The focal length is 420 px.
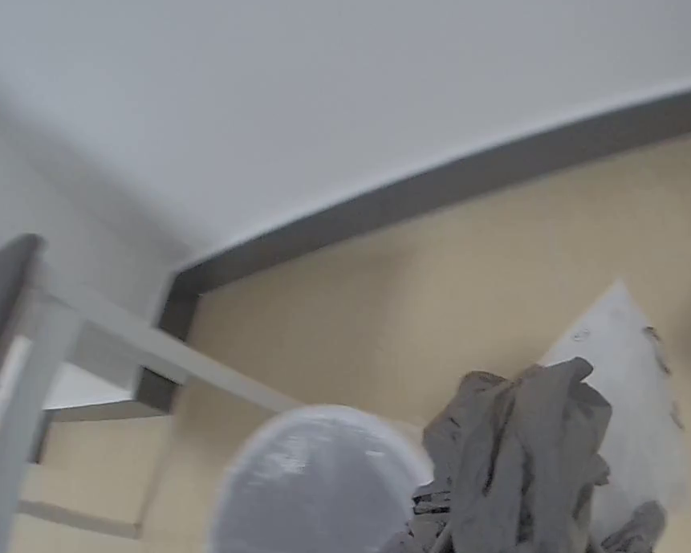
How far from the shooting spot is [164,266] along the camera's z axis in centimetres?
96.4

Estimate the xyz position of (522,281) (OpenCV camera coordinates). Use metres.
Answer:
(0.238, 0.007, 0.534)

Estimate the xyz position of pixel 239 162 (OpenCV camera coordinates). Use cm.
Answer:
(-17.8, -18.1, 69.6)

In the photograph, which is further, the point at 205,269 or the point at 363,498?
the point at 205,269

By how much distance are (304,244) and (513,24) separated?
54.4cm

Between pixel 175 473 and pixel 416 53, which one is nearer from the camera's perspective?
pixel 416 53

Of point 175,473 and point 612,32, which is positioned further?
point 175,473

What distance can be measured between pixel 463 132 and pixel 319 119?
0.693 ft

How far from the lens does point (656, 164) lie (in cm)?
48.4

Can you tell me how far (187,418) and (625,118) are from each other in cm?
94.3

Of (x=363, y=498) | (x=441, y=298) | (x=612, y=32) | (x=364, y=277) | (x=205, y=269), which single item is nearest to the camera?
(x=363, y=498)

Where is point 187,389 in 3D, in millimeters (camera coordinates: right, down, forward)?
(-337, 227, 882)

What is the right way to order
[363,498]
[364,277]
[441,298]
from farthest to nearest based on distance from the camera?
1. [364,277]
2. [441,298]
3. [363,498]

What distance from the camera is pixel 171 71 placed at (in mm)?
573

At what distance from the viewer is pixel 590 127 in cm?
50.7

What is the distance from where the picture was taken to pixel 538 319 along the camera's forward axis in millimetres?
490

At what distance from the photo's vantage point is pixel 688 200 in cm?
42.6

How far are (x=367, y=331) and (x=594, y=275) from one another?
1.154ft

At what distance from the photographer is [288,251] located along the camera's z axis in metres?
0.858

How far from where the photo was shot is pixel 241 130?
641mm

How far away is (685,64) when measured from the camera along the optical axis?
38.6cm

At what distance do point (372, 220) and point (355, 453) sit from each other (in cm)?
51.3

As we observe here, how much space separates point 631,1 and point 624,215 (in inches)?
11.41
